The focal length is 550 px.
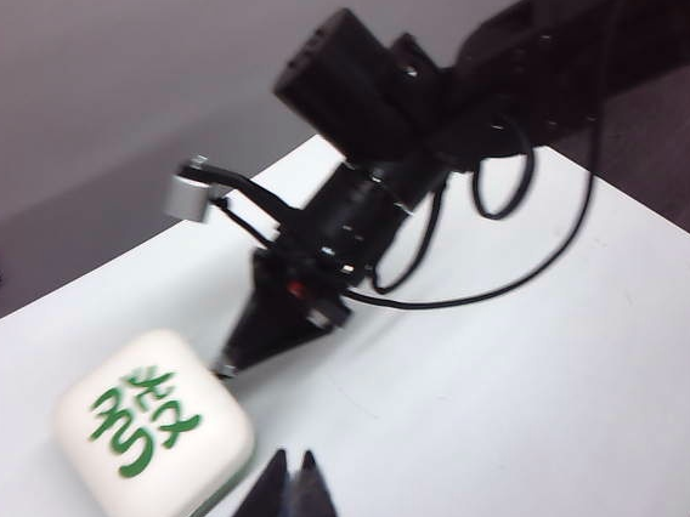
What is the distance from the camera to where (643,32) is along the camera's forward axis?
9.59 inches

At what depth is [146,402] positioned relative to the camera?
0.323m

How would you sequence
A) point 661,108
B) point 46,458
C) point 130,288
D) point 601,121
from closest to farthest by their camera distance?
point 601,121, point 46,458, point 130,288, point 661,108

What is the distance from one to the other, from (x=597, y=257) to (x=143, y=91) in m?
0.655

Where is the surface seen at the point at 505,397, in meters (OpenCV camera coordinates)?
(0.123, 0.106, 0.424)

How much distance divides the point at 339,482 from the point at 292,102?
0.246 meters

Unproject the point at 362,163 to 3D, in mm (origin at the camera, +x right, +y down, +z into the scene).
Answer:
(11, -57, 329)

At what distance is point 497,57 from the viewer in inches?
10.88

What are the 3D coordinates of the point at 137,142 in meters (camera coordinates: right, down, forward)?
(-0.325, -0.182, 0.867)

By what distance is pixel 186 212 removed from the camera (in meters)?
0.316

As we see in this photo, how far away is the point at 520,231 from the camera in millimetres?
535

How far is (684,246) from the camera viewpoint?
551mm

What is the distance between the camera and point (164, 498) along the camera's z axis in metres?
0.293

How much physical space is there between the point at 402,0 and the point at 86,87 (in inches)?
27.06

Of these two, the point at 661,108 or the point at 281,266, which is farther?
the point at 661,108

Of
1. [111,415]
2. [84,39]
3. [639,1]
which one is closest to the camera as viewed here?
[639,1]

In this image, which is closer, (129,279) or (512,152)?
(512,152)

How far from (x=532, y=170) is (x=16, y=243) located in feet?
2.573

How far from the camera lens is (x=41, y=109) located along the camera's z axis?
2.344ft

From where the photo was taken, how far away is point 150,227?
1016mm

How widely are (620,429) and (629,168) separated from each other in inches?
60.04

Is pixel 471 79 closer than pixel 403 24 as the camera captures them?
Yes

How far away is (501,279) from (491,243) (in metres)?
0.042
